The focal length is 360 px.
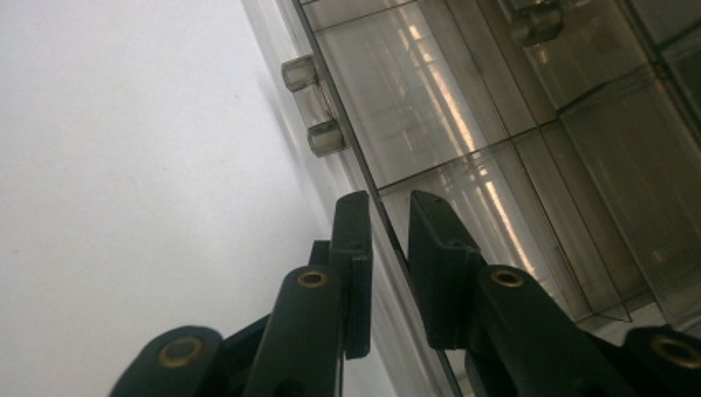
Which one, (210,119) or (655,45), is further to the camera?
(210,119)

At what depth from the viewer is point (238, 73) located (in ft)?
0.462

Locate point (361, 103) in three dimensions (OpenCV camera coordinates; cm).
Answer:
(0.5, -3.8, 14.3)

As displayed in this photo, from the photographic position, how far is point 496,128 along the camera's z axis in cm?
14.1

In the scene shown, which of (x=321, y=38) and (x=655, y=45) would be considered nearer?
(x=655, y=45)

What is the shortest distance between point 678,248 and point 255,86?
143 mm

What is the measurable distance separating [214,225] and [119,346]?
4.9 cm

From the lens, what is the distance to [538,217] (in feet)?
0.426

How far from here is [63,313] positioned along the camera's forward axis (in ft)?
0.389

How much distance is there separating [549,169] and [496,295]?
91 mm

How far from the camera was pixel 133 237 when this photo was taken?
0.411ft

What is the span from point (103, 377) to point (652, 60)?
177 mm

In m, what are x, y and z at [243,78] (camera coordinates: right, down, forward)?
(-0.041, -0.048, 0.141)

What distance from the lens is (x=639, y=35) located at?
0.262 ft

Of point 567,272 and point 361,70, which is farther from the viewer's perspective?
point 361,70

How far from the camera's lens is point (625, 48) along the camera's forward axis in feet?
0.274

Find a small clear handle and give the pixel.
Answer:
[314,106]

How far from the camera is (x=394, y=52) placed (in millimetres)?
149
